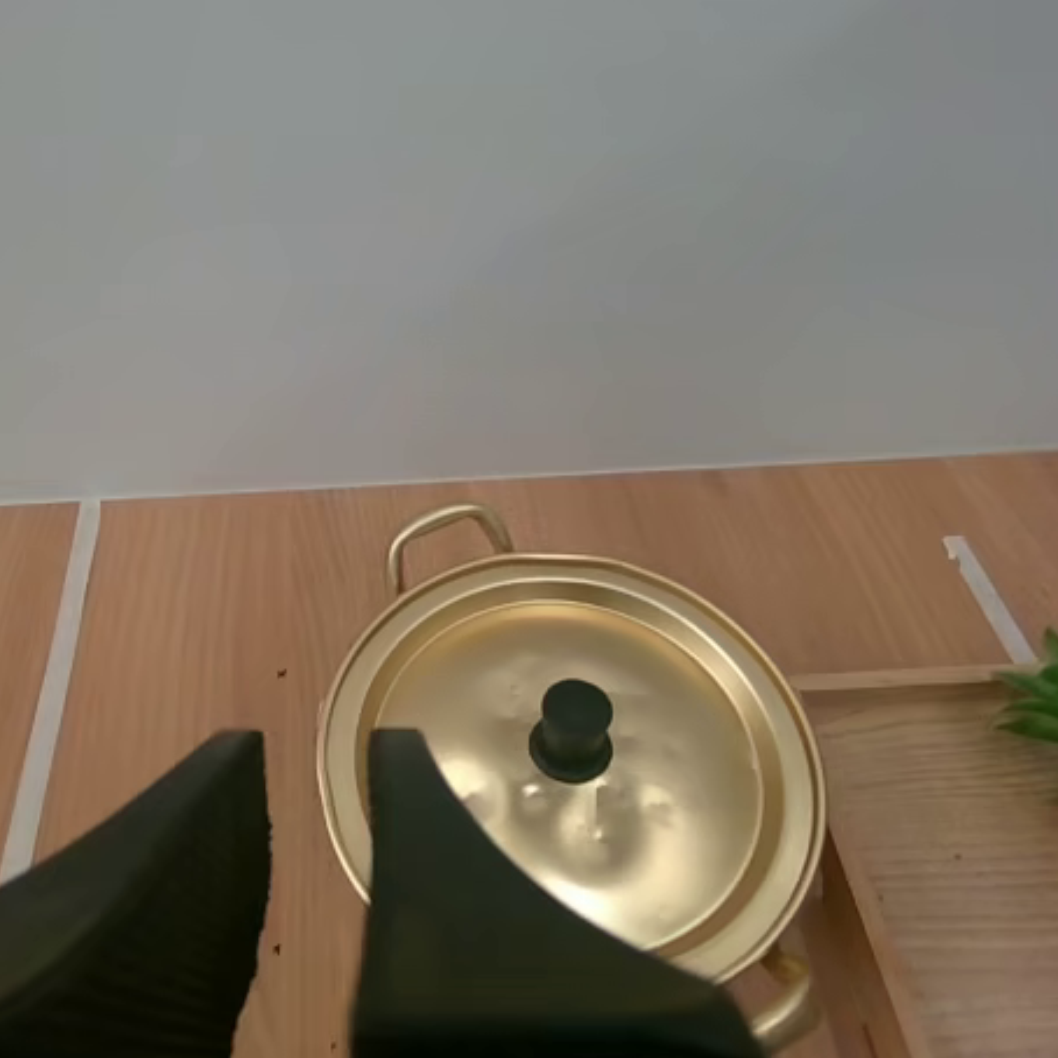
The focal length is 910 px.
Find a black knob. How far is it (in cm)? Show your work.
Position in the image: (572, 735)
Endpoints: (570, 679), (570, 784)
Apparent size = 784 - 679 = 105 px
Real size ≈ 3.5 cm
Distance = focal length × real size / apparent size = 910 × 3.5 / 105 = 30.3 cm
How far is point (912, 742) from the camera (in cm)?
37.9
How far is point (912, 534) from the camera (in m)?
0.465
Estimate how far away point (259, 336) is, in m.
0.415
